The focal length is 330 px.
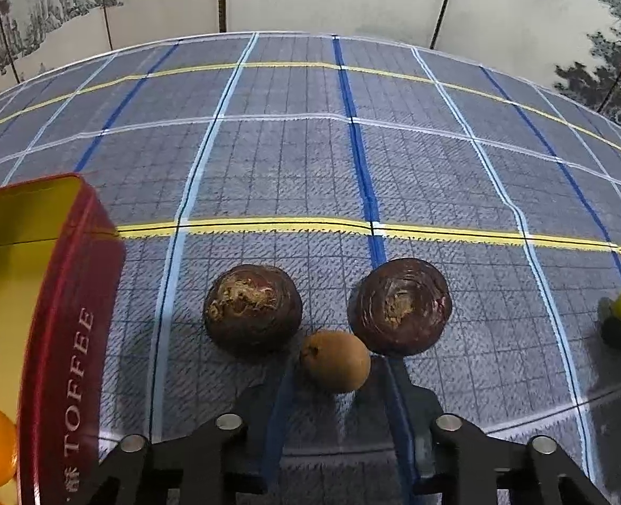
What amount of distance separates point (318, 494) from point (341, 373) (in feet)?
0.163

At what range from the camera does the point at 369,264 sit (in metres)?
0.157

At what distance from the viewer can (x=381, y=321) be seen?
119 millimetres

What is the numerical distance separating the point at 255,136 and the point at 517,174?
202mm

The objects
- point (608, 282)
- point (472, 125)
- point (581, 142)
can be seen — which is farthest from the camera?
point (581, 142)

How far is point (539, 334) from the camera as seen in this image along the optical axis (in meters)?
0.138

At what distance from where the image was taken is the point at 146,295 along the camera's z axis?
14.1 cm

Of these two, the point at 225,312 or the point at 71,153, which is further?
the point at 71,153

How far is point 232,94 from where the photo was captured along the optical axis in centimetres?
25.0

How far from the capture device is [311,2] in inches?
22.31

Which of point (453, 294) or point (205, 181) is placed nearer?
point (453, 294)

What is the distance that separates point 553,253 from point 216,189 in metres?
0.217

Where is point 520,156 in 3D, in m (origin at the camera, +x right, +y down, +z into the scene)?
(0.181, -0.089, 0.233)

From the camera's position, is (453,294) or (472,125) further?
(472,125)

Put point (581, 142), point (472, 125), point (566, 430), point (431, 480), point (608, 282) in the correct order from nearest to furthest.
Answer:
point (431, 480)
point (566, 430)
point (608, 282)
point (472, 125)
point (581, 142)

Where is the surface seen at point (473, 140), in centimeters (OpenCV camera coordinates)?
(13.4, -9.6, 23.5)

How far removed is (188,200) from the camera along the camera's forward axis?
176 mm

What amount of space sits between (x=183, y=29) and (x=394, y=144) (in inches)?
29.70

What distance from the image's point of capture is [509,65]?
59.1 centimetres

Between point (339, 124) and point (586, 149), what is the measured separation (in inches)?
12.49

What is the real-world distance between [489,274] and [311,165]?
123 millimetres

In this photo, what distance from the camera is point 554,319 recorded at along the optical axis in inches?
5.63

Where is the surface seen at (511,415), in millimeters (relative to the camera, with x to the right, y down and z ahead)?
(91, 74, 114)
